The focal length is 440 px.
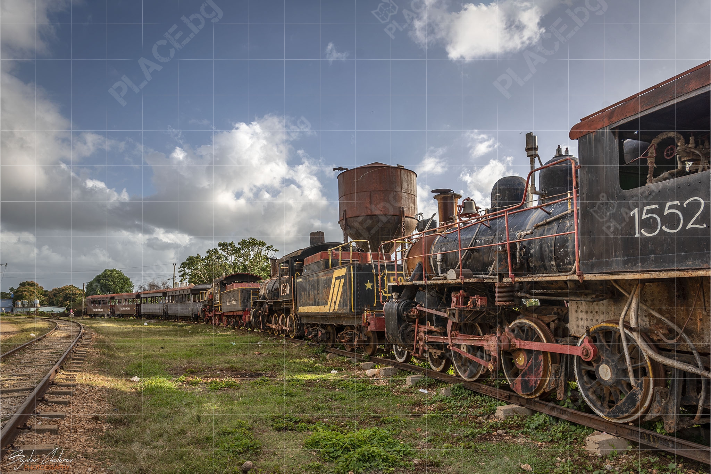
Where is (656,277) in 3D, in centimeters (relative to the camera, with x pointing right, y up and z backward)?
(283, -38, -410)

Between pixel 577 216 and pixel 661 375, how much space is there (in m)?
1.88

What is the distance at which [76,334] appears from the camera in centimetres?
2086

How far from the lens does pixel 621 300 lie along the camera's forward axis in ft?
16.8

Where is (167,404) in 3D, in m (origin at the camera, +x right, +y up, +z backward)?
(-3.12, -2.78, -7.24)

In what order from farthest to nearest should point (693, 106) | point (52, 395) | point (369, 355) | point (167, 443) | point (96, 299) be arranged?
point (96, 299)
point (369, 355)
point (52, 395)
point (167, 443)
point (693, 106)

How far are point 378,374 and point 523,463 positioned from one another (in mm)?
5174

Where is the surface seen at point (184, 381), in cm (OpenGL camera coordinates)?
(-366, -310, -934)

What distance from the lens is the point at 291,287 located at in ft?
57.0

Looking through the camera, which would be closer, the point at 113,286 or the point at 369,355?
the point at 369,355

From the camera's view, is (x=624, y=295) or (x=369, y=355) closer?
(x=624, y=295)

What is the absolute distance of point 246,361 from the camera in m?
12.1

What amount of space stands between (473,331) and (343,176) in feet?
31.0

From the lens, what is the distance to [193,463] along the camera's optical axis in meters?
4.62

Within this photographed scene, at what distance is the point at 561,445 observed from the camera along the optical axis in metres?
5.21

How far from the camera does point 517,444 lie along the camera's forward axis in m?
5.38

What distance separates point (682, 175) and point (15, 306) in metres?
74.7

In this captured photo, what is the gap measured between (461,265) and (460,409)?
2.27 m

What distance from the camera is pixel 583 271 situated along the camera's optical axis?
4984 mm

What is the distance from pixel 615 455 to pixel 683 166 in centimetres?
312

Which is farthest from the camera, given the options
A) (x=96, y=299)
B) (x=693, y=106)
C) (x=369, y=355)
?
(x=96, y=299)

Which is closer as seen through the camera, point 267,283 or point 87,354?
point 87,354

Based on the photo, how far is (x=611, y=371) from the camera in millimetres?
4969
